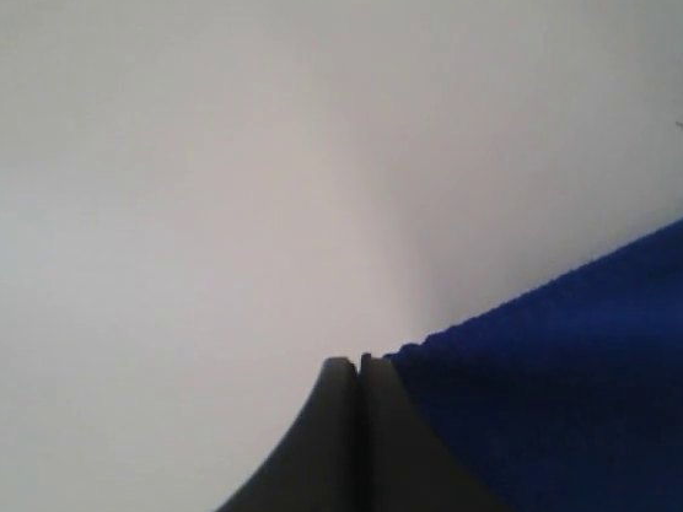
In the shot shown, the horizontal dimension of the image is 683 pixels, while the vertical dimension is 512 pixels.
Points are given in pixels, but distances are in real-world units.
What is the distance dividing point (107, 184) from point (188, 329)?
0.095 meters

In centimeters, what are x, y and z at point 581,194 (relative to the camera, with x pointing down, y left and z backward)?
(-2.0, -7.9, -19.8)

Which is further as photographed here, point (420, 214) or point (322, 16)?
point (322, 16)

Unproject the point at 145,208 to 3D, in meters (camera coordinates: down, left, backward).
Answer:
(-0.023, 0.092, -0.286)

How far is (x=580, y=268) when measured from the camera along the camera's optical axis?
0.625ft

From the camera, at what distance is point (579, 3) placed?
21.4 cm

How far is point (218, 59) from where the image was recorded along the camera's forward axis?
28.9cm

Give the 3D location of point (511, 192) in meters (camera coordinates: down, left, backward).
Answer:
(-0.022, -0.059, -0.209)

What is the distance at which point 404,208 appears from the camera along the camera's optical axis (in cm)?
22.6

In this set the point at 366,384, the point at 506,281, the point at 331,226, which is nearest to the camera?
the point at 366,384

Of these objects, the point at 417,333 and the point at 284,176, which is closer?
the point at 417,333

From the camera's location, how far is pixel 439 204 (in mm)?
220

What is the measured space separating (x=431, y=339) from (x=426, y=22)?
0.128m

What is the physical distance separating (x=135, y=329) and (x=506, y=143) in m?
0.175

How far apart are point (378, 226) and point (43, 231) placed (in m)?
0.186

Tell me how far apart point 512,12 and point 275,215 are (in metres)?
0.121

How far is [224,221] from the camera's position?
0.863 ft

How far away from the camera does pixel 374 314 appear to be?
0.725 ft

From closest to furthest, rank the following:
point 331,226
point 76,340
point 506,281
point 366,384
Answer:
point 366,384, point 506,281, point 331,226, point 76,340

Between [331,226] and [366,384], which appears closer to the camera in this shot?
[366,384]

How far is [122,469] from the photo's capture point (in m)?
0.252

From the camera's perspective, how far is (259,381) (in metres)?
0.235

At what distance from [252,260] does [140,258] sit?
62 millimetres
